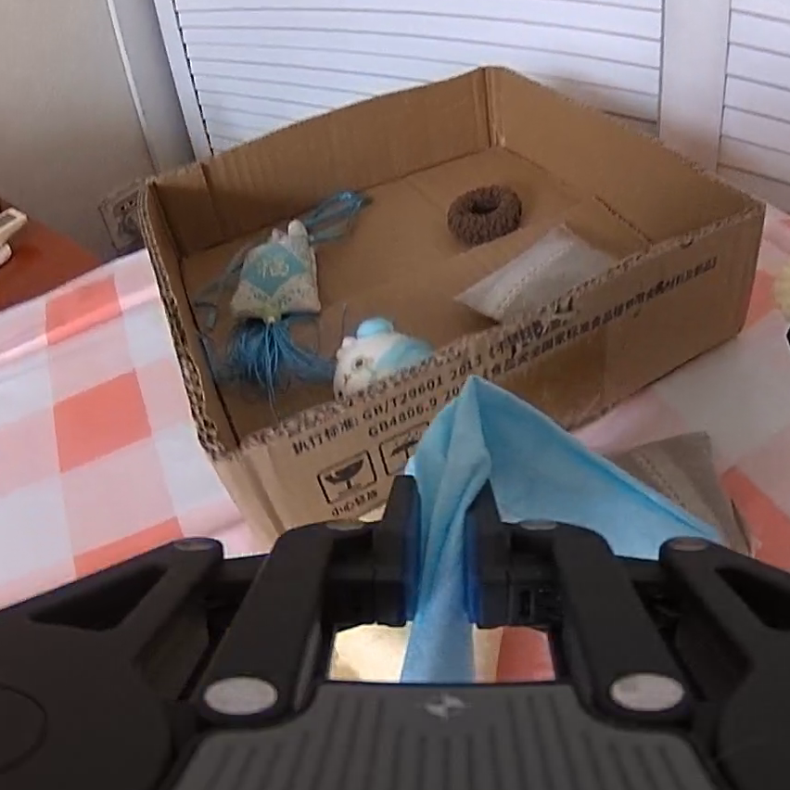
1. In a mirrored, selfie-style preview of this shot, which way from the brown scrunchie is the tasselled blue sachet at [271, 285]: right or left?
right
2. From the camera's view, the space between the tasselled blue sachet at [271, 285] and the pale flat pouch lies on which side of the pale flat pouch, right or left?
left
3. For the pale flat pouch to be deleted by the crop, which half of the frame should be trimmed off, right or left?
right
